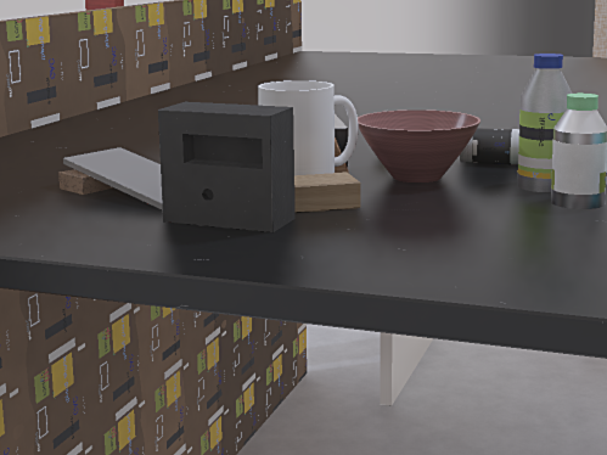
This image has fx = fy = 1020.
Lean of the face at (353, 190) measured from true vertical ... 0°
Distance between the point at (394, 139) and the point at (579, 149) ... 19.8 cm
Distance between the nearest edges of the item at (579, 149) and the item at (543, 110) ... 2.1 cm
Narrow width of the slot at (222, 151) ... 2.9 cm
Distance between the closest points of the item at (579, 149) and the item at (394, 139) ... 10.0 cm
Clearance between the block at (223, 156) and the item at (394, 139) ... 15.1 cm
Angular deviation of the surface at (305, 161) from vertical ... 0°
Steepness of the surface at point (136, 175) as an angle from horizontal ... 8°
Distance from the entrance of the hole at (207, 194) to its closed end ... 0.8 cm
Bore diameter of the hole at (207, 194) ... 1.2 cm
